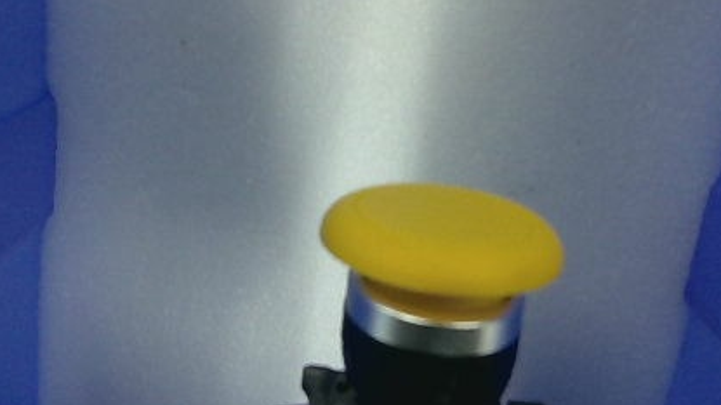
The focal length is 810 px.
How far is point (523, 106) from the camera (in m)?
0.208
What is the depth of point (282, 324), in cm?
22.7
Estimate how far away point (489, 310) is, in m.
0.134
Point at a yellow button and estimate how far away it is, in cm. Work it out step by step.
Position in the image: (438, 240)
Endpoints: (321, 229), (562, 252)
Size in pixels = sqrt((562 - 321)**2 + (252 - 229)**2) = 242 px
True size ~ 4.3 cm
Distance = focal length * true size / size in pixels = 810 * 4.3 / 242 = 14.4 cm
